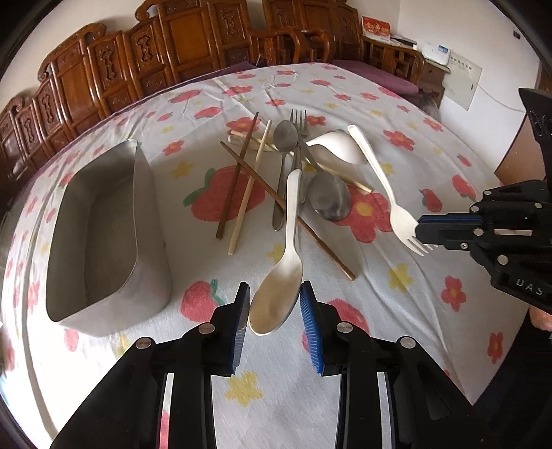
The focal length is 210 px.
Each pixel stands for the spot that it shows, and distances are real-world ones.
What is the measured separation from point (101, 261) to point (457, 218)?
1.056ft

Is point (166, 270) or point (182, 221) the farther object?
point (182, 221)

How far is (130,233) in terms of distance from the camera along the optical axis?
0.19 meters

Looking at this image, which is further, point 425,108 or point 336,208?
point 425,108

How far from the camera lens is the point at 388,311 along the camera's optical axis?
0.14 m

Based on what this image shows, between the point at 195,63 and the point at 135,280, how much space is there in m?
1.22

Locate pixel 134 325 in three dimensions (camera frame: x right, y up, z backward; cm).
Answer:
(-12.0, -7.7, -13.8)

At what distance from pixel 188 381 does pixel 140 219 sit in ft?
0.42

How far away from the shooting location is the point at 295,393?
11.4cm

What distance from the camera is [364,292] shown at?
0.15m

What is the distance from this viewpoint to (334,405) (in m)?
0.11

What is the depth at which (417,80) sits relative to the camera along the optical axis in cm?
78.8

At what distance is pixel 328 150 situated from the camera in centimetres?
22.4

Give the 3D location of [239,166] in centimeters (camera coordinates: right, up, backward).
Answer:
(-4.0, 7.6, -22.4)

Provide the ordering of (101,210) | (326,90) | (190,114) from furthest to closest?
1. (326,90)
2. (190,114)
3. (101,210)

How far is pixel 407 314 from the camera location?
0.14m

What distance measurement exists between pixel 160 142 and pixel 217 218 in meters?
0.20

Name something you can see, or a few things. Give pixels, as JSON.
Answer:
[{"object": "cream spoon", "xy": [277, 293]}, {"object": "plastic fork", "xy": [386, 187]}]
